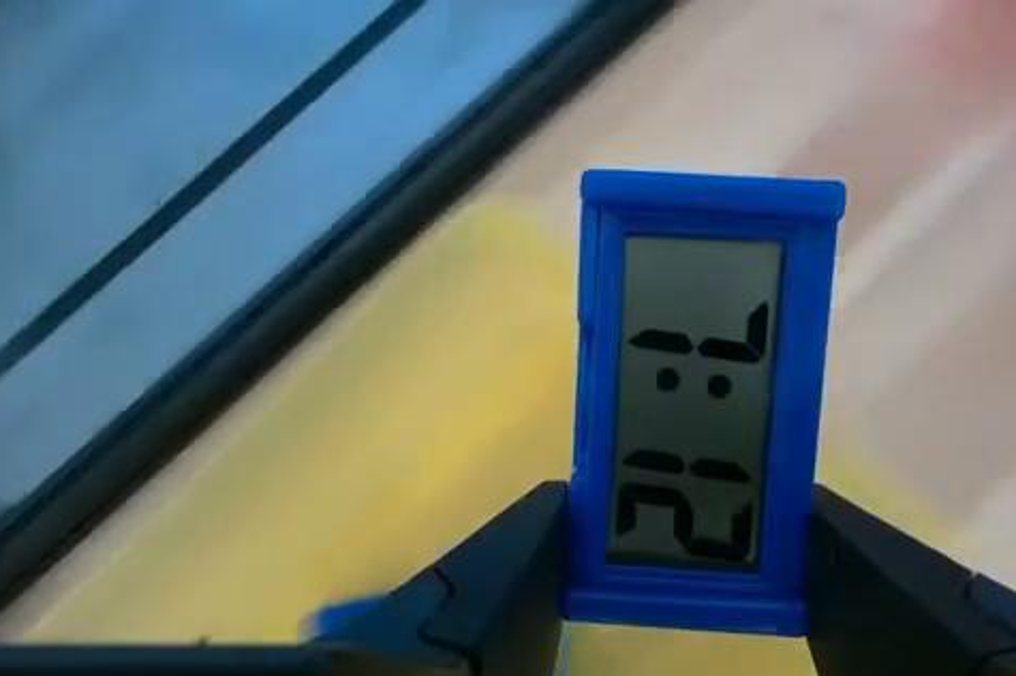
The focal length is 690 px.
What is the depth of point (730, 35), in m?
0.31
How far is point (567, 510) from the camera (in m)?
0.10
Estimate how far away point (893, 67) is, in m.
0.29
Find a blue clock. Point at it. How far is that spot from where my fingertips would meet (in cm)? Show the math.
Where the fingertips would meet: pixel (676, 513), depth ≈ 11.0 cm
Blue clock: pixel (706, 401), depth ≈ 9.3 cm
Ahead = object depth - fingertip depth = 9.3 - 11.0 = -1.7 cm
Right of the fingertips ≈ 0.3 cm
Down from the fingertips ≈ -1.8 cm
Distance = sqrt(ahead^2 + right^2 + down^2) = sqrt((-1.7)^2 + 0.3^2 + (-1.8)^2) = 2.5 cm
